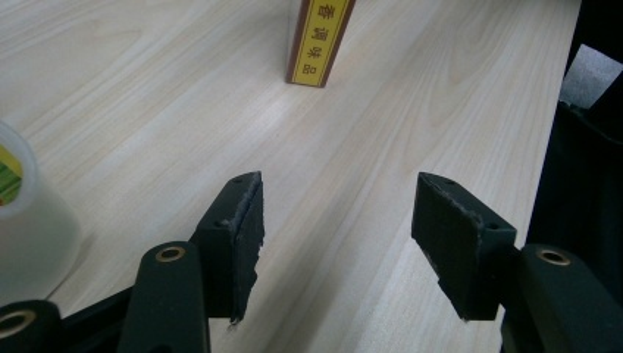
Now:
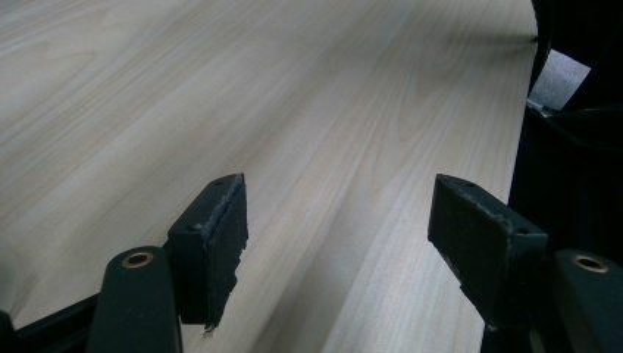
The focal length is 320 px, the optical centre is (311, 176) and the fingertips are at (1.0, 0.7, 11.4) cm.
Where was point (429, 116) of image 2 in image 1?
[461, 103]
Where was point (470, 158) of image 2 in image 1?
[501, 144]
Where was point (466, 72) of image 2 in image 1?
[499, 59]
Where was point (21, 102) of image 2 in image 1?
[77, 74]
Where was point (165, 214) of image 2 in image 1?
[207, 184]
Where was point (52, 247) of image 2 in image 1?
[107, 208]
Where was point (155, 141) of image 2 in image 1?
[197, 116]
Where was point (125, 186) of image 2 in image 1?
[171, 156]
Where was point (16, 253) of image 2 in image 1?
[77, 211]
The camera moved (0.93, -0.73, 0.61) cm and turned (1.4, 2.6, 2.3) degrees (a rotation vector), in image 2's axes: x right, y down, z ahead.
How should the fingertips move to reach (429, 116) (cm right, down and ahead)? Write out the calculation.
Same point in image 1: (461, 103)
Lens distortion: small
Corrected for the turn = (461, 103) rotated by (-1.4, -2.6, -2.3) degrees = (440, 107)
Disparity in x = 440 - 429 = 11 px
Pixels from centre = 440 - 311 = 129 px
Depth = (focal length * move right - pixels from centre * move ahead) / disparity = (320 * 0.93 - 129 * 0.61) / 11 = (297.6 - 78.69) / 11 = 218.91 / 11 = 19.9 cm
Right of the camera = (x - centre x) * depth / focal length = (429 - 311) * 19.9 / 320 = 7.3 cm
Down from the camera = (y - centre y) * depth / focal length = (116 - 176) * 19.9 / 320 = -3.7 cm
From the fingertips = (right, down, depth) - fingertips = (7.3, -3.7, 19.9) - (1.0, 0.7, 11.4) = (6.3, -4.4, 8.5) cm
Would the fingertips close on that exact spot? no
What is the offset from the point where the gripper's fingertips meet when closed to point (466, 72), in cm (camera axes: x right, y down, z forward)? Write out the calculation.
Same point in image 1: (499, 59)
Lens distortion: small
Corrected for the turn = (499, 59) rotated by (-1.4, -2.6, -2.3) degrees = (474, 64)
Disparity in x = 474 - 466 = 8 px, too small to triangulate
Estimated depth: about 23.0 cm
Right of the camera = (x - centre x) * depth / focal length = (466 - 311) * 23.0 / 320 = 11.1 cm
Down from the camera = (y - centre y) * depth / focal length = (72 - 176) * 23.0 / 320 = -7.5 cm
From the fingertips = (right, down, depth) - fingertips = (11.1, -7.5, 23.0) - (1.0, 0.7, 11.4) = (10.1, -8.2, 11.6) cm
Would the fingertips close on that exact spot? no
